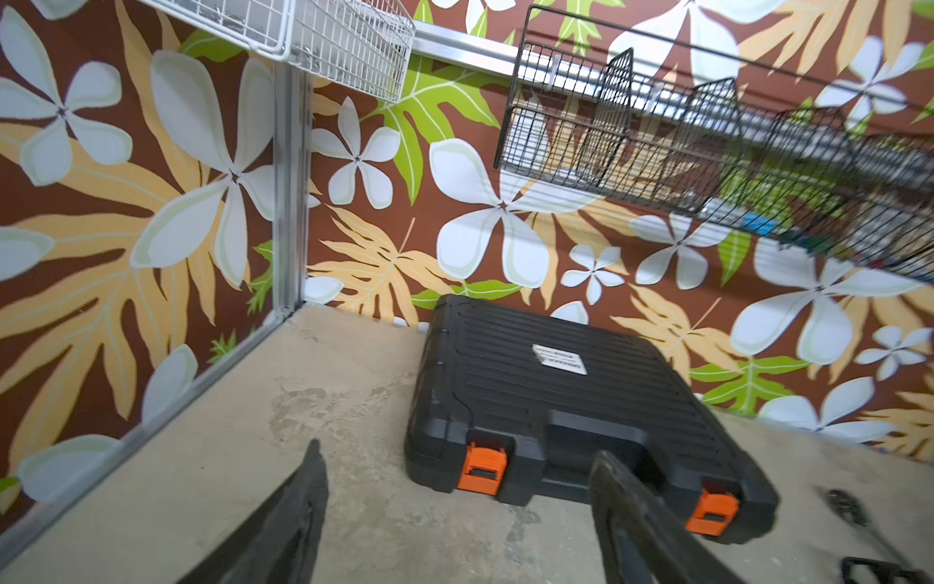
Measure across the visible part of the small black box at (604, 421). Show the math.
Real span: about 35.0 cm
Edge pixels: (415, 387), (737, 446)
Span in pixels = sqrt((737 - 415)^2 + (446 - 387)^2) = 327 px
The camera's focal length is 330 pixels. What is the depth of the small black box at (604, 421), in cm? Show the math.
Depth = focal length * real span / span in pixels = 330 * 35.0 / 327 = 35.3 cm
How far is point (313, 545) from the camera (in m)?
0.085
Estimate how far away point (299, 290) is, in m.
0.568
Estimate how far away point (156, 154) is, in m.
0.299
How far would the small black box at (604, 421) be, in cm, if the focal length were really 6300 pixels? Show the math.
Depth = focal length * real span / span in pixels = 6300 * 35.0 / 327 = 674.3 cm
